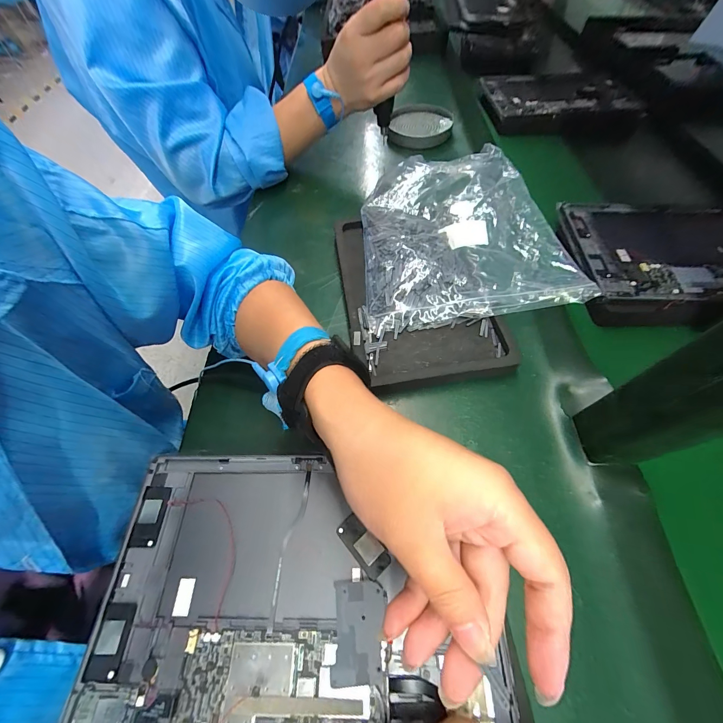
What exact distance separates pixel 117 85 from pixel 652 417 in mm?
616

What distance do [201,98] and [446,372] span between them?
1.551ft

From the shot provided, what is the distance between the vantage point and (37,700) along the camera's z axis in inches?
7.16

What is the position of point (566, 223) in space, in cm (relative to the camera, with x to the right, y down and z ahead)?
(26.3, -17.7, 40.4)

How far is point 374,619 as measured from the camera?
196 millimetres

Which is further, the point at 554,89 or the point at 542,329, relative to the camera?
the point at 554,89

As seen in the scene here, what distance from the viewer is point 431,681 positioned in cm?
18.4

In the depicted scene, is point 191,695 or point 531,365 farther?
point 531,365

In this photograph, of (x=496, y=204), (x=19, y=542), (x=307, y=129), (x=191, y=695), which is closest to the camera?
(x=19, y=542)

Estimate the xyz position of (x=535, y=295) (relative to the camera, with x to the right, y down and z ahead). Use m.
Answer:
(0.178, -0.067, 0.322)

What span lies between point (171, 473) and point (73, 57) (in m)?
0.557

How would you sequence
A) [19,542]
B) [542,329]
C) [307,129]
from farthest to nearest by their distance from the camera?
[307,129], [542,329], [19,542]

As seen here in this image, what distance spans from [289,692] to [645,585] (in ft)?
0.814

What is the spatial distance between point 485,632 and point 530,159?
2.275 ft

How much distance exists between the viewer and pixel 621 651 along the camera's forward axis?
207mm

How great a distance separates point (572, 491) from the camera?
0.255 m

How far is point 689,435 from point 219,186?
0.575 m

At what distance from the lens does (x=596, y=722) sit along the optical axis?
0.189 m

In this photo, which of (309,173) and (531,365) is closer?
(531,365)

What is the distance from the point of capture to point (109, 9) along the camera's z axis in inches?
13.23

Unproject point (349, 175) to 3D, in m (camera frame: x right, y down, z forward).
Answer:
(-0.019, -0.297, 0.503)

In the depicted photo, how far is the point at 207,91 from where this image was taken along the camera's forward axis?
0.418 m

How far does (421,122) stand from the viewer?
1.869 feet
